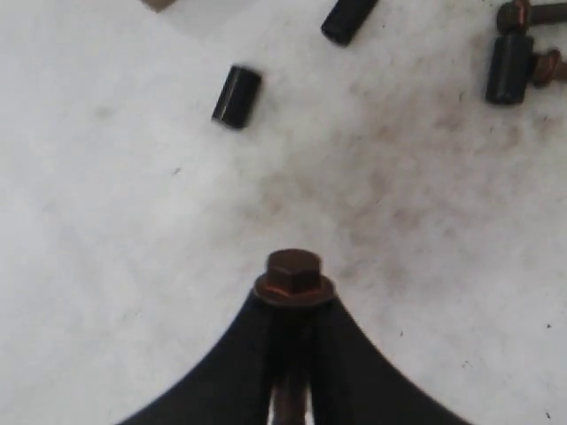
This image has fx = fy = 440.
Measured from the camera, the closer of the rusty bolt seen at <292, 274> and pixel <338, 159> is the rusty bolt seen at <292, 274>.
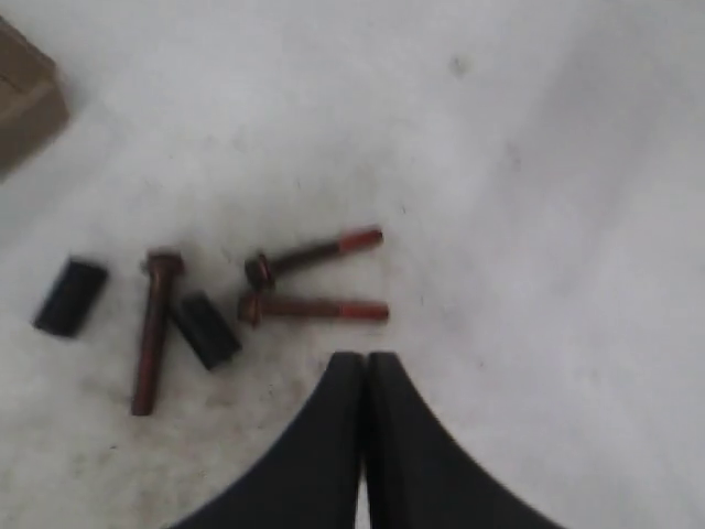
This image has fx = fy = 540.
Measured from the camera, the closer of the bolts seen at <314, 310> and pixel <368, 120> is the bolts seen at <314, 310>.
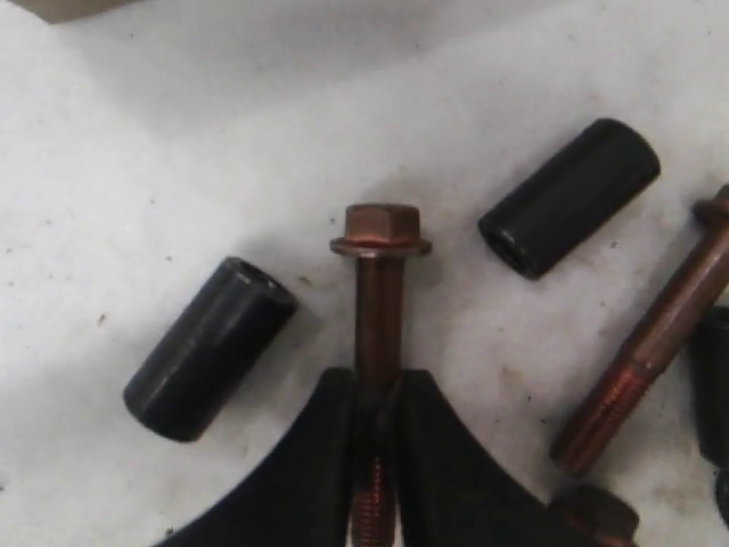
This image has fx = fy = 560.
Measured from the camera, the closer of pixel <139, 484> and pixel <453, 492> is pixel <453, 492>.
